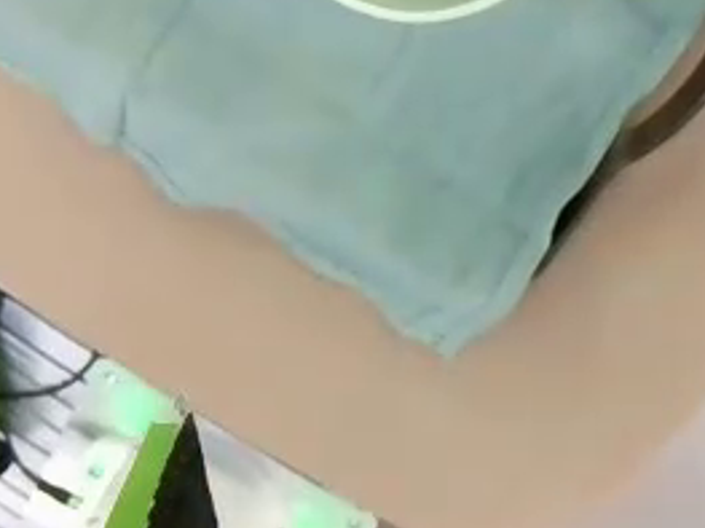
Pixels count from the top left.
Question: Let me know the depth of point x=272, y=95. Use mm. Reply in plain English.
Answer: Point x=272, y=95 appears at a camera distance of 426 mm.

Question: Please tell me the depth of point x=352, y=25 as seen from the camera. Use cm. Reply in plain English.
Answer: From where the picture was taken, point x=352, y=25 is about 41.5 cm away.

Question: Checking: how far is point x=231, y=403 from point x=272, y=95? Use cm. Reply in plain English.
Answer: The direct distance between point x=231, y=403 and point x=272, y=95 works out to 18.3 cm.

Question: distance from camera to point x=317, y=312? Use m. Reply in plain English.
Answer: Point x=317, y=312 appears at a camera distance of 0.489 m.

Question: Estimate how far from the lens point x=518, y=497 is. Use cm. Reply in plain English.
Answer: The range from the camera to point x=518, y=497 is 51.4 cm.

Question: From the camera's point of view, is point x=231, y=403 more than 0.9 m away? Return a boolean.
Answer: false

